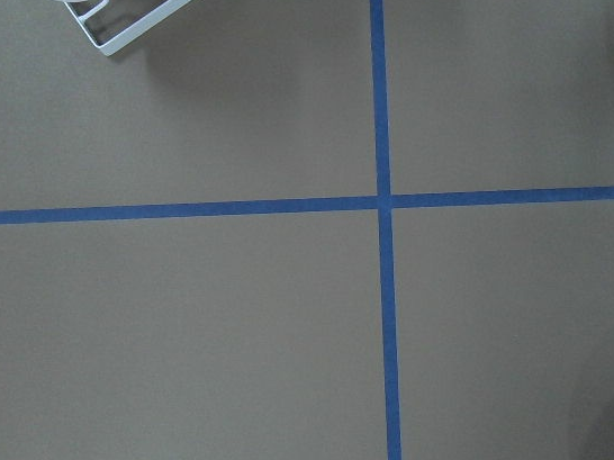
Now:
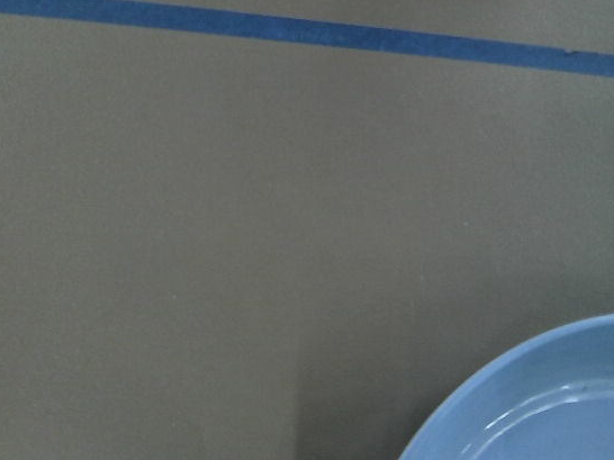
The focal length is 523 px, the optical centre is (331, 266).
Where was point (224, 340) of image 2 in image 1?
[540, 355]
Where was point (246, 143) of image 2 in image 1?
[539, 259]
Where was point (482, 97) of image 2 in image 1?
out of view
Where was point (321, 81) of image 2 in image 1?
[572, 222]
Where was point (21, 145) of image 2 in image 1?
[436, 273]
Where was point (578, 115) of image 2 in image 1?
out of view
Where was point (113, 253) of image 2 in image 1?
[484, 319]
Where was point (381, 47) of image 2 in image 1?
[602, 199]
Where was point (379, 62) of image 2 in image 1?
[602, 207]
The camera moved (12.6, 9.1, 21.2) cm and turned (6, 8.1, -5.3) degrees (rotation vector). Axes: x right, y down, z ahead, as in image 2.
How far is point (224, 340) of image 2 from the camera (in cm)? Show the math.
In image 1: (540, 355)
Lens distortion: small
Without the rotation = (540, 355) rotated by (-6, -8.1, 5.3) degrees = (451, 423)
Shift in x = 451 - 224 = 227 px
Pixels from centre = 451 - 331 = 120 px
Depth = (focal length * move right - pixels from centre * move ahead) / shift = (523 * 12.6 - 120 * 21.2) / 227 = (6589.8 - 2544) / 227 = 4045.8 / 227 = 17.8 cm
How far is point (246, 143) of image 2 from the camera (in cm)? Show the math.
In image 1: (539, 259)
Lens distortion: small
Without the rotation = (539, 259) rotated by (-6, -8.1, 5.3) degrees = (456, 328)
Shift in x = 456 - 246 = 210 px
Pixels from centre = 456 - 331 = 125 px
Depth = (focal length * move right - pixels from centre * move ahead) / shift = (523 * 12.6 - 125 * 21.2) / 210 = (6589.8 - 2650) / 210 = 3939.8 / 210 = 18.8 cm
